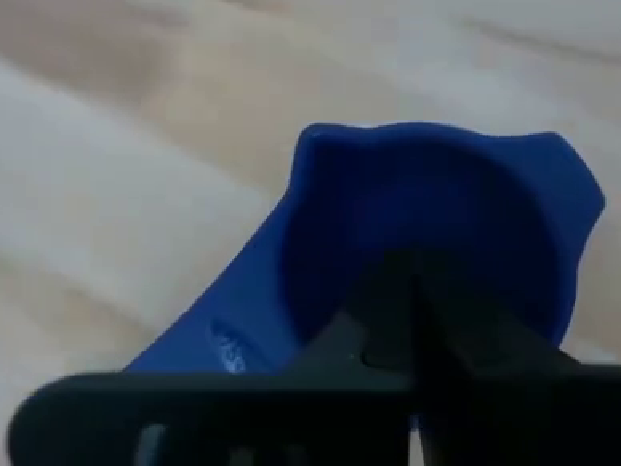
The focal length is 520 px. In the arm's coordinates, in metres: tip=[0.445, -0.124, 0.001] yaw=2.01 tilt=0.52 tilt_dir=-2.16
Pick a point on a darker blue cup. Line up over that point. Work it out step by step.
Darker blue cup: pixel (432, 186)
Going straight down, the gripper lands at: (404, 265)
Error right in the picture: about 0.008 m
Error up in the picture: about 0.016 m
Picture right, in the arm's axes = (cos(yaw), sin(yaw)) = (cos(2.01), sin(2.01)) = (-0.425, 0.905)
Picture up, in the arm's axes = (-sin(yaw), cos(yaw)) = (-0.905, -0.425)
Move = error right * picture right + error up * picture up = 0.008 * (-0.425, 0.905) + 0.016 * (-0.905, -0.425) = (-0.018, 0.000) m
Goal = tip + move = (0.445, -0.124) + (-0.018, 0.000) = (0.427, -0.124) m
Distance to move = sqrt((-0.018)^2 + 0.000^2) = 0.018 m
Lined up already (within 0.02 m)? 0.018 < 0.02, so yes
